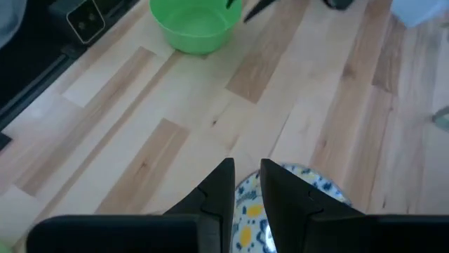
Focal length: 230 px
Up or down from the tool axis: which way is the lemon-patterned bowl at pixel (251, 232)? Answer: down
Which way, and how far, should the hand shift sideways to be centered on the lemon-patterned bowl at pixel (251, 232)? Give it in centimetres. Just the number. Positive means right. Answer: 1.4
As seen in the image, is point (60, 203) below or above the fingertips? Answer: below
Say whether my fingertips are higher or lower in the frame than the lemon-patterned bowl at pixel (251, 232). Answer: higher
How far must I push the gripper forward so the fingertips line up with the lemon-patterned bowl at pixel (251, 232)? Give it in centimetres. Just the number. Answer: 7.5
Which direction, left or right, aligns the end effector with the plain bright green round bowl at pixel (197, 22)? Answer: left
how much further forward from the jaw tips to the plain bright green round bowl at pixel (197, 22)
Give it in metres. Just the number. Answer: 0.276
